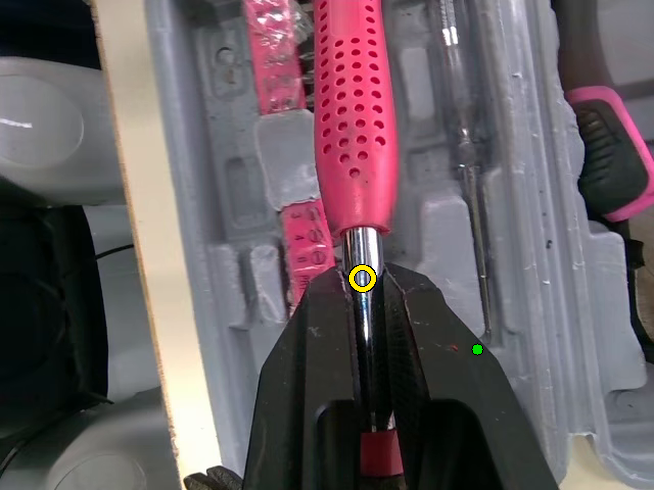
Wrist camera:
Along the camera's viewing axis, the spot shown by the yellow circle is 3.5 in out.
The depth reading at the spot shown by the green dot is 2.6 in.
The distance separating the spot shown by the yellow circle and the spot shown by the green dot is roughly 1.2 in.
